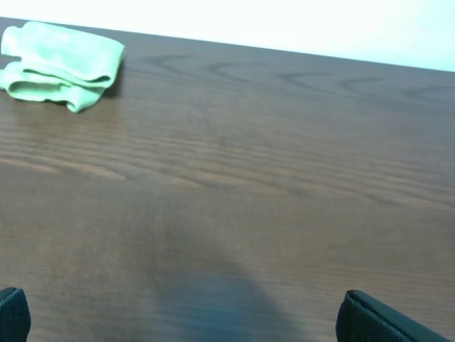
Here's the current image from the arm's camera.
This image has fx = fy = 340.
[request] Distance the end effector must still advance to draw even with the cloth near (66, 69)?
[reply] 32.2 cm or so.
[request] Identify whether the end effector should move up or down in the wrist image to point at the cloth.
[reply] Go up to aim at the cloth.
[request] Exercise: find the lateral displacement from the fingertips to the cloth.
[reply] I'd say 12.7 cm to the left.
